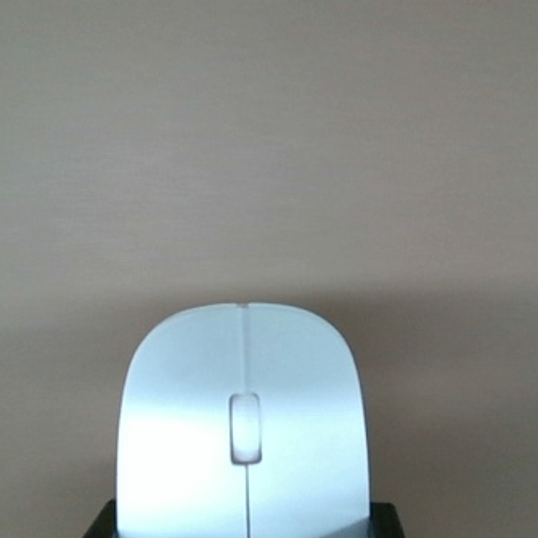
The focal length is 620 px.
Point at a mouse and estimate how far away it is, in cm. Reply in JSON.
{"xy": [241, 460], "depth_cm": 14.1}
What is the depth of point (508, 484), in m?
0.254
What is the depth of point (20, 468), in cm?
23.9
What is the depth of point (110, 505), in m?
0.154
